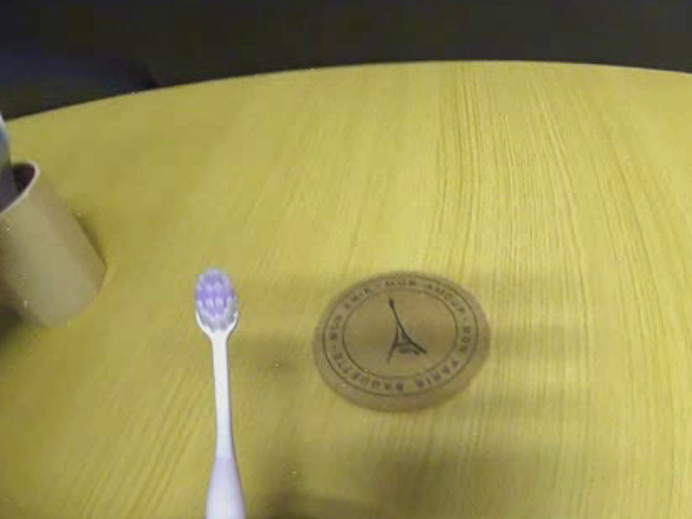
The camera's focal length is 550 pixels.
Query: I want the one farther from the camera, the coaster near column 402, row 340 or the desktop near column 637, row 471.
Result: The coaster
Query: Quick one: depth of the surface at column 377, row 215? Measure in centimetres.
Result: 37.4 centimetres
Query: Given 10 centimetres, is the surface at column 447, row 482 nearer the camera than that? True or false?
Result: False
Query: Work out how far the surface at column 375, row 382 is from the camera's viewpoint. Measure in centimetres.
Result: 27.4 centimetres
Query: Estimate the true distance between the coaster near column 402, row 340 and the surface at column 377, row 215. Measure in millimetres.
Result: 118 millimetres
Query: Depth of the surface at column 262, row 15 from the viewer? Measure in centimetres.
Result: 47.2 centimetres
